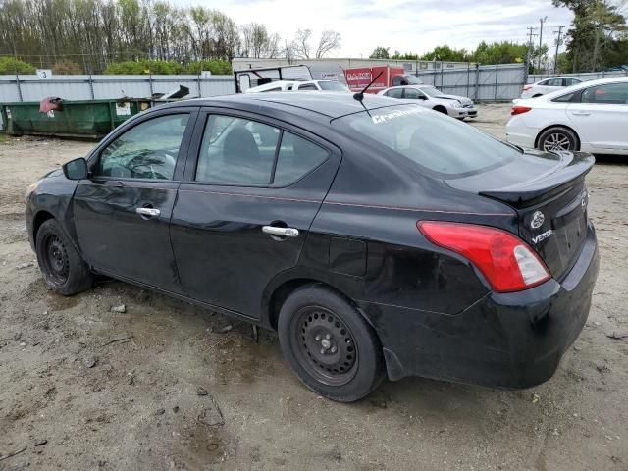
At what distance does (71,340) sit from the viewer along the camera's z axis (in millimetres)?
3613

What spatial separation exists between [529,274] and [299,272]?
110 centimetres

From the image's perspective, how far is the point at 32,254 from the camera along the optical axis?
546cm

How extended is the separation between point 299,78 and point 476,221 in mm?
19086

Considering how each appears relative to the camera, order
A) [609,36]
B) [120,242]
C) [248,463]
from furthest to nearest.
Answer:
[609,36], [120,242], [248,463]

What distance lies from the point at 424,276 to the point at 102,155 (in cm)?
268

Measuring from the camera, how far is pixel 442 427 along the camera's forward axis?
8.59 ft

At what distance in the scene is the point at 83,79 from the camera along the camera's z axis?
25625 millimetres

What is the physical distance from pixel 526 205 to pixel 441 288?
20.0 inches

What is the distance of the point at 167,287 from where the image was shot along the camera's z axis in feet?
11.3

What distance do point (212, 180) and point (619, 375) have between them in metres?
2.66

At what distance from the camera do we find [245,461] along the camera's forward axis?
2.43 meters

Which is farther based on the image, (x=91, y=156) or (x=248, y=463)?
(x=91, y=156)

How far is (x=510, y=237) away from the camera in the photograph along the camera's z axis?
214 cm

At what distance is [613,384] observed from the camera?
2.90 m

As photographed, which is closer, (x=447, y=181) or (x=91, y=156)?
(x=447, y=181)

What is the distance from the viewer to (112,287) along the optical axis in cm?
450

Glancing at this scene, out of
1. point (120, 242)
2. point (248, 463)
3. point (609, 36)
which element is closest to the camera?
point (248, 463)

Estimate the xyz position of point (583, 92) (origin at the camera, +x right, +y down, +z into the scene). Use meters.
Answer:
(4.78, -2.54, 9.05)

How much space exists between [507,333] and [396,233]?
0.63 m

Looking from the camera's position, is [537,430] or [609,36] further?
[609,36]

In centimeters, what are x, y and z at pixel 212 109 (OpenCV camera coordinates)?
(-63, -78, 315)

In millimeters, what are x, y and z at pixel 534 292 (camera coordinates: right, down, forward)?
(932, 243, 2154)
